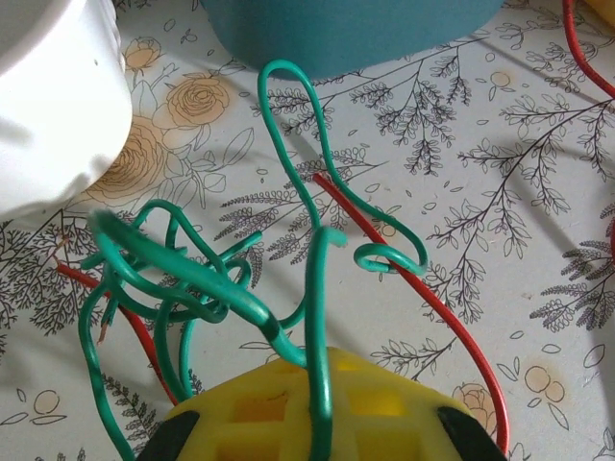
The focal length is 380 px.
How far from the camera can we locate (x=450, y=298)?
134 millimetres

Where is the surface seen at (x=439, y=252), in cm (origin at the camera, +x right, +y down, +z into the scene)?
(4.8, 0.8, 14.0)

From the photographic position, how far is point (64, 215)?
0.462 ft

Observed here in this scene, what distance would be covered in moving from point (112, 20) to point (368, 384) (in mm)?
165

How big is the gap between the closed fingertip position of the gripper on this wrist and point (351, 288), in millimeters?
44

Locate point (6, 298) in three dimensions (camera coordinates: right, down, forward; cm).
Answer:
(-10.6, 2.3, 12.9)

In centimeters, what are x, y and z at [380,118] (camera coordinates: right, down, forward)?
(3.0, -4.9, 16.2)

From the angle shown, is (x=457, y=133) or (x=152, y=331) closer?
(x=152, y=331)

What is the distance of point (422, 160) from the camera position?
0.155 meters

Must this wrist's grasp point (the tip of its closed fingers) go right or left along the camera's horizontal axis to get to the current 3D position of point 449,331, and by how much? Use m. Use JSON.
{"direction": "right", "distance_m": 0.046}

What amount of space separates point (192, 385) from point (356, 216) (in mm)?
82

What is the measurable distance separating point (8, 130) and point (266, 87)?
0.099m

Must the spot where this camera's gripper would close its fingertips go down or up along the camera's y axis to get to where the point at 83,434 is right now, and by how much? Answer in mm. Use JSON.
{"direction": "down", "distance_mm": 28}

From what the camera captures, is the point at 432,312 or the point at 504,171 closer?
the point at 432,312

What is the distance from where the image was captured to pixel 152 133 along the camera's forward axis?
156 mm

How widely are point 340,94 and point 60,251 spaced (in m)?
0.129

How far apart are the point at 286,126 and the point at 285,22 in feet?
0.132

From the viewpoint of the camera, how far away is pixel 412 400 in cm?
6.5

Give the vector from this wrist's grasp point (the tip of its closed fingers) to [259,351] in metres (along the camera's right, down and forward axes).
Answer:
(-0.019, 0.006, 0.031)

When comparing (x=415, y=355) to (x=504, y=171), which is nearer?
(x=415, y=355)

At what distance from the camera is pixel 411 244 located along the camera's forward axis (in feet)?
0.462

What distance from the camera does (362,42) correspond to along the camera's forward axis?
0.149 m

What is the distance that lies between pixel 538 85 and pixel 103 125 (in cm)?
18.5

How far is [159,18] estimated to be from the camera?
7.09 inches

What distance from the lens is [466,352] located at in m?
0.127
